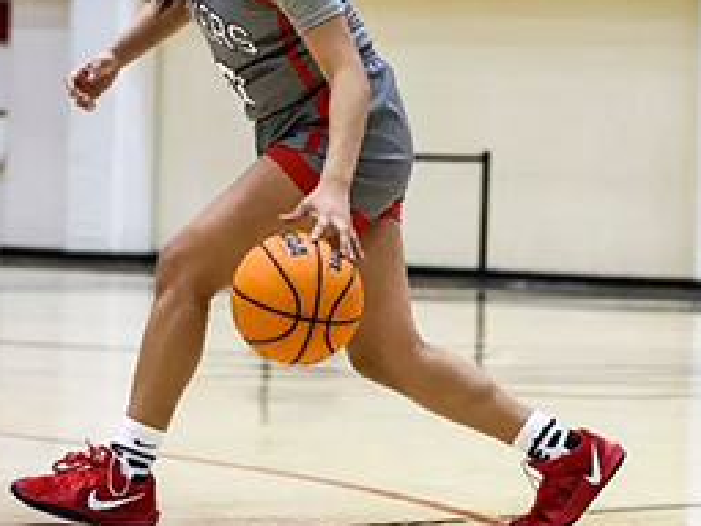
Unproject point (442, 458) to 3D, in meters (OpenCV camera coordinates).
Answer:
(0.25, 0.54, 7.23)

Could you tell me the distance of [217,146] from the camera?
75.9 ft

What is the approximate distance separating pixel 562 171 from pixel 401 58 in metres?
1.71

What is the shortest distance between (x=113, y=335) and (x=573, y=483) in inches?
280

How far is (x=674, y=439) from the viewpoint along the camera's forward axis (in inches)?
318

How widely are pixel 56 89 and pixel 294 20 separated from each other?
1841 cm

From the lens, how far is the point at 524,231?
22496 mm

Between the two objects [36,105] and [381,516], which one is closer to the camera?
[381,516]

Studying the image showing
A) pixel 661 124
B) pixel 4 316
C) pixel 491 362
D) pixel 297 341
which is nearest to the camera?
pixel 297 341

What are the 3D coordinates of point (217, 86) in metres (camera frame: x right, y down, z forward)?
(-1.17, -1.57, 23.08)

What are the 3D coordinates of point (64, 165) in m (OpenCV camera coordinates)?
(-2.59, -0.88, 23.54)

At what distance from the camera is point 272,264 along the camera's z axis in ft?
17.1

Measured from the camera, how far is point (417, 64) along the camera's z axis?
2264 centimetres

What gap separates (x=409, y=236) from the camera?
22808mm

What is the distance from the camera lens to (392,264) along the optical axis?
557 centimetres

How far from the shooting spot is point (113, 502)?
5458 millimetres

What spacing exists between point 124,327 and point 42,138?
34.6 ft

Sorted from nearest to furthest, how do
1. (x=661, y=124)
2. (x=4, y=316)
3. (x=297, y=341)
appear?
(x=297, y=341) < (x=4, y=316) < (x=661, y=124)

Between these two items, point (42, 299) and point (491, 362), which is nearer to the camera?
point (491, 362)

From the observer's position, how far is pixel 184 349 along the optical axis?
5.44 metres

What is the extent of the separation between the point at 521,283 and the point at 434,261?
98 centimetres

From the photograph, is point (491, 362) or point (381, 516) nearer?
point (381, 516)

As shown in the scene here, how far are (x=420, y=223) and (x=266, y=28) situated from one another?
17.4 metres
